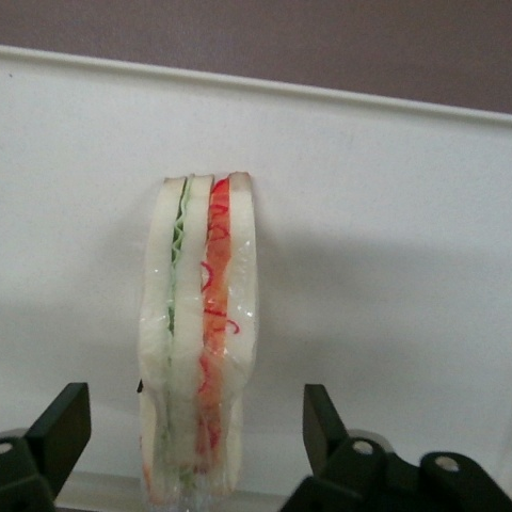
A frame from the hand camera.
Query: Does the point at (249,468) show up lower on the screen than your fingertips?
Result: Yes.
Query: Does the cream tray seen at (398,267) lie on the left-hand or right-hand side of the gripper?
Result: right
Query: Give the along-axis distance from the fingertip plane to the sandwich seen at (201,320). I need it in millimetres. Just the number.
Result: 5
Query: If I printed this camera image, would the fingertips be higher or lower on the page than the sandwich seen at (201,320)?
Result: Lower.
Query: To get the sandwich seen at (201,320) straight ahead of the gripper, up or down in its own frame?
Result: up
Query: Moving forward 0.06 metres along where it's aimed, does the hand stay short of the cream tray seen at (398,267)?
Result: Yes.
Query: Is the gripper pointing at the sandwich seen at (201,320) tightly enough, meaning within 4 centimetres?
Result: Yes.
